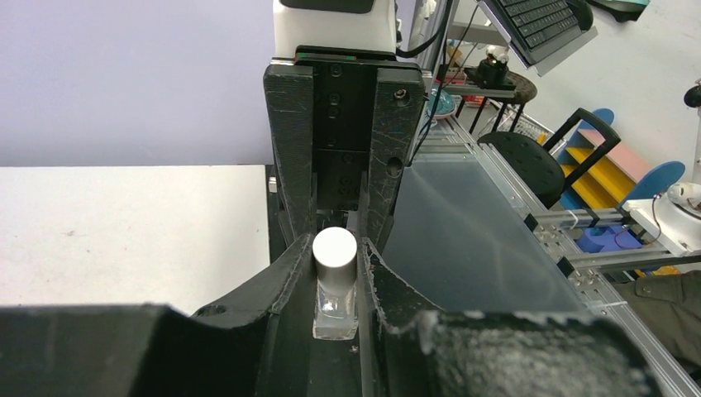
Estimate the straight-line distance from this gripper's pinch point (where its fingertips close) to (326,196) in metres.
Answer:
0.071

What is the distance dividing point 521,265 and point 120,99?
831 mm

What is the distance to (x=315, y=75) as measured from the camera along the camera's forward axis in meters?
0.168

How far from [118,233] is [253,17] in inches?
17.40

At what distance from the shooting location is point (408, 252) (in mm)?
663

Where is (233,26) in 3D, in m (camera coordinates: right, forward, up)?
(-0.208, 0.641, 0.318)

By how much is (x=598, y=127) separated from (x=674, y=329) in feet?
1.833

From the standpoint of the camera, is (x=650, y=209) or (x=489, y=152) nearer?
(x=650, y=209)

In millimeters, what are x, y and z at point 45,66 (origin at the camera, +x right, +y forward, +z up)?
(-530, 617, 238)

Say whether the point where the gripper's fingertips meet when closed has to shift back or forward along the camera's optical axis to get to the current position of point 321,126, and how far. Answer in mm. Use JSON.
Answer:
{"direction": "forward", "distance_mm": 37}

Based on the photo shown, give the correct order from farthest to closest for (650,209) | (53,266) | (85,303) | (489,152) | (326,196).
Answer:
(489,152) > (650,209) > (53,266) > (85,303) > (326,196)

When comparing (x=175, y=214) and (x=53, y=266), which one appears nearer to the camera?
(x=53, y=266)

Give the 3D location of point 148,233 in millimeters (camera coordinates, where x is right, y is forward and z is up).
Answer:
(-339, 602, -52)

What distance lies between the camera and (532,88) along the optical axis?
163.3 cm

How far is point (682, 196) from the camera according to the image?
0.731 metres

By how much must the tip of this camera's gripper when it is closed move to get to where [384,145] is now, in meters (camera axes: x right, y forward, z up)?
(0.022, 0.020, 0.044)

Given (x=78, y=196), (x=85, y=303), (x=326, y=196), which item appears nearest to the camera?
(x=326, y=196)

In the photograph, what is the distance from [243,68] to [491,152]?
662 millimetres

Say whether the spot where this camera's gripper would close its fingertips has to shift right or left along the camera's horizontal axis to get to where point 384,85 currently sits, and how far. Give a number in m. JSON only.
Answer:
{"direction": "right", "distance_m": 0.021}

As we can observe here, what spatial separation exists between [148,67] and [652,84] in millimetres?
2374

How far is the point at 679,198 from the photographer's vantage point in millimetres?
733

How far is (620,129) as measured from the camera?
203.6 cm

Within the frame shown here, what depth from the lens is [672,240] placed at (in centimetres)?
72.6

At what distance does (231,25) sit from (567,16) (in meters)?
0.654

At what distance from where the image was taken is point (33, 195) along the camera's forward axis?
62.5 cm

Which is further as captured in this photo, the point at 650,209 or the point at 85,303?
the point at 650,209

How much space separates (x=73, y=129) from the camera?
69.6 cm
